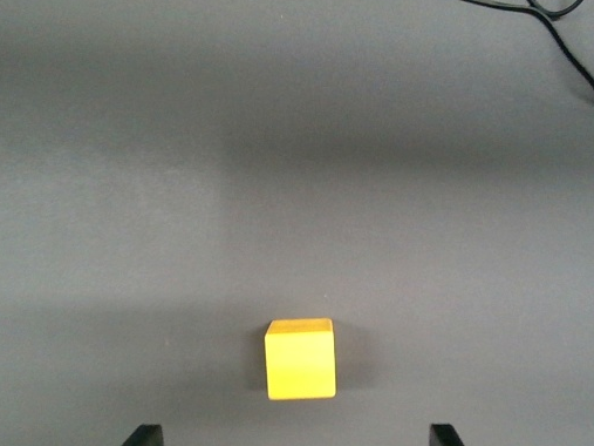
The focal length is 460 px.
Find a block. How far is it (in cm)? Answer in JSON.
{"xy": [300, 360], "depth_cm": 32.9}
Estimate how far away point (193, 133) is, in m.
0.358
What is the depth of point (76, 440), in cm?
38.8
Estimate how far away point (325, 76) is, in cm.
35.4
